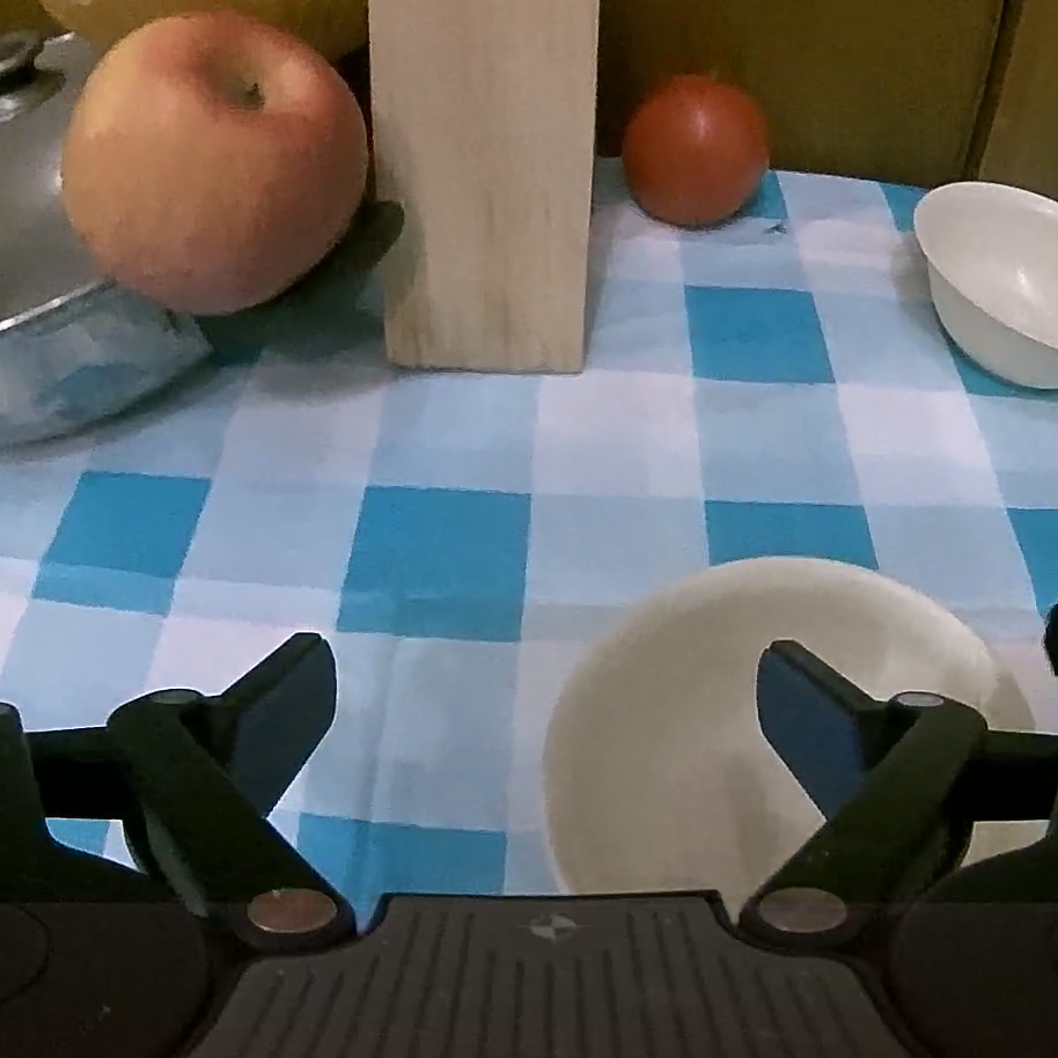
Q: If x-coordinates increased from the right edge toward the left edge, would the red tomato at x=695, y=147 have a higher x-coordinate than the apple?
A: no
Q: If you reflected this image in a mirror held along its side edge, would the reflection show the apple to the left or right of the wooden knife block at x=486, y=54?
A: right
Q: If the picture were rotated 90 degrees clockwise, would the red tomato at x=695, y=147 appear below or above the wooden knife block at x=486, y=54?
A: below
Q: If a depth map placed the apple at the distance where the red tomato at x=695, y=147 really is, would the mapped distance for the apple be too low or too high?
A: too high
